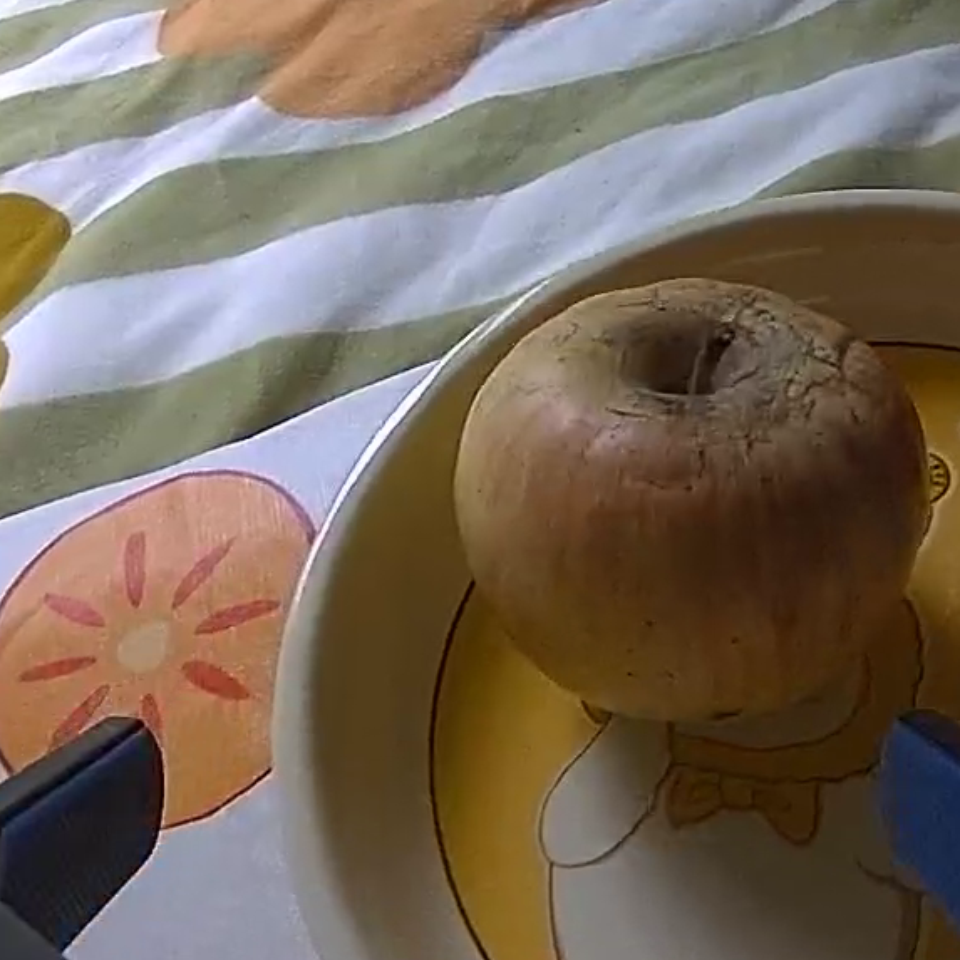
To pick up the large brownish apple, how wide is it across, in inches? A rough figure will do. 3 in
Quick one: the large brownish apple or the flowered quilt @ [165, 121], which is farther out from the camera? the flowered quilt
